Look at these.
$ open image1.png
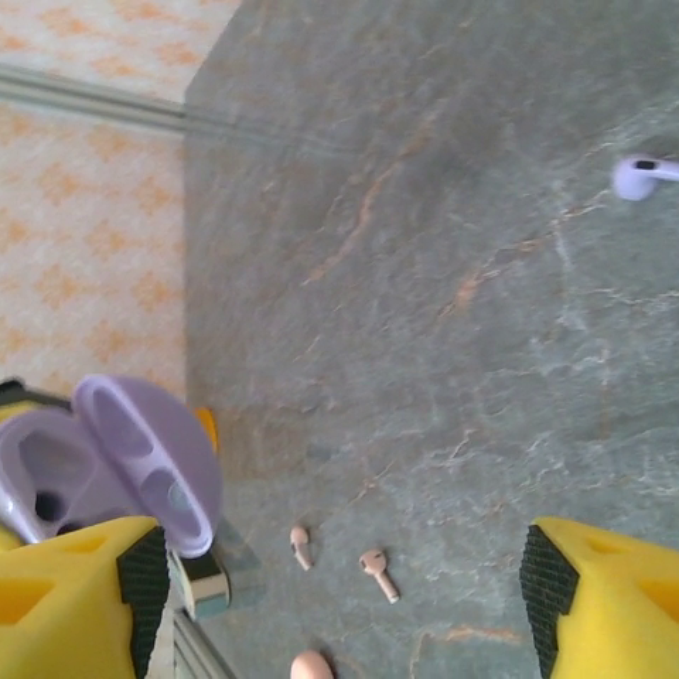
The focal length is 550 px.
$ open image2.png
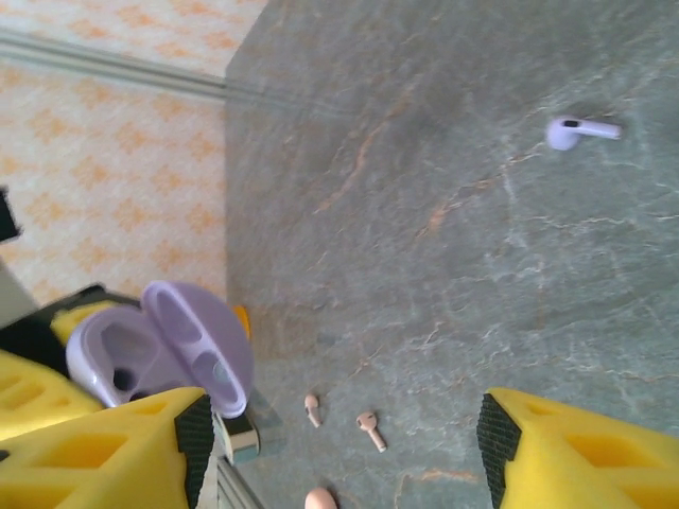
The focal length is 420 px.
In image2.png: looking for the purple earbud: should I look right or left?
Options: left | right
right
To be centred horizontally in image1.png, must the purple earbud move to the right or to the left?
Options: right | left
left
